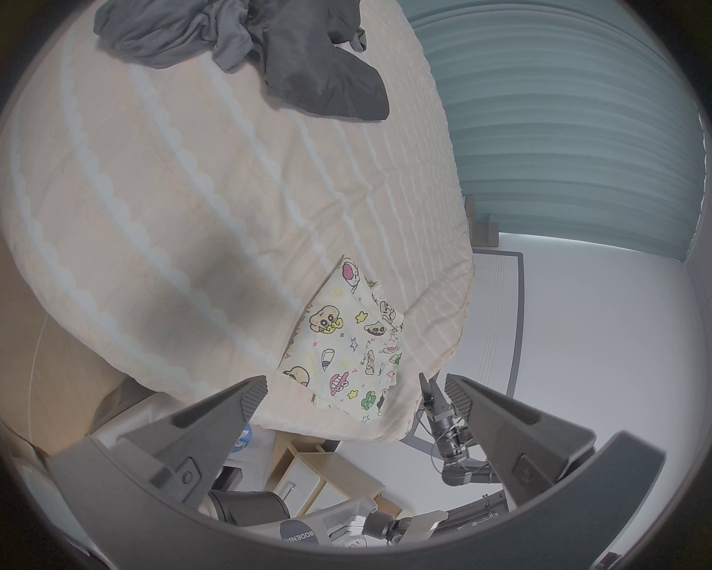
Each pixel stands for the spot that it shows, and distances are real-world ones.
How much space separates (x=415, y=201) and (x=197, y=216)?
0.522m

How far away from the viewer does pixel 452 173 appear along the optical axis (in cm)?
89.4

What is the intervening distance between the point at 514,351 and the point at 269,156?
1.303 m

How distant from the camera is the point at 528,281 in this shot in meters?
1.064

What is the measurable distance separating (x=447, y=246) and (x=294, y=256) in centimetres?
79.1

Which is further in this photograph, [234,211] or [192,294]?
[234,211]

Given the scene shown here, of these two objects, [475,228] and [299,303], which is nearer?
[299,303]

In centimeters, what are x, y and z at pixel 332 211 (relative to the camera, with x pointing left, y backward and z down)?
(3.4, -27.9, -11.1)

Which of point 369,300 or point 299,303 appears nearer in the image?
point 299,303

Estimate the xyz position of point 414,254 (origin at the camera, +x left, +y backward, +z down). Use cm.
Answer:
(-16.9, -53.6, -8.7)

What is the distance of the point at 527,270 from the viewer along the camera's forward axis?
1.116 meters

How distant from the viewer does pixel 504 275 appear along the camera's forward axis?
118.0 centimetres

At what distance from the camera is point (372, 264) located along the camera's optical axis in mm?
378

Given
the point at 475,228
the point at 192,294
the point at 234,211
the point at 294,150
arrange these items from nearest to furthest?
1. the point at 192,294
2. the point at 234,211
3. the point at 294,150
4. the point at 475,228

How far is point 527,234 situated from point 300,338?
195.6 centimetres

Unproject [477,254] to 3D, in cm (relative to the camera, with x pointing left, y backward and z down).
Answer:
(-98.8, -138.3, -24.8)

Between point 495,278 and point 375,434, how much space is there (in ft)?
4.177

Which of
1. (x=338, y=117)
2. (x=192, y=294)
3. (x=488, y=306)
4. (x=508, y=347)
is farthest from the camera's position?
(x=488, y=306)

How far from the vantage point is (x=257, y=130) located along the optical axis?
0.170m

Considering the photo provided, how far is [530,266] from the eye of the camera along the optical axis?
1.124m

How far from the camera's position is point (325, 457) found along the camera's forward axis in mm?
787

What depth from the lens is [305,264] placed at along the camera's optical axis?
0.833 feet

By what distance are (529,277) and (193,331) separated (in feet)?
5.531
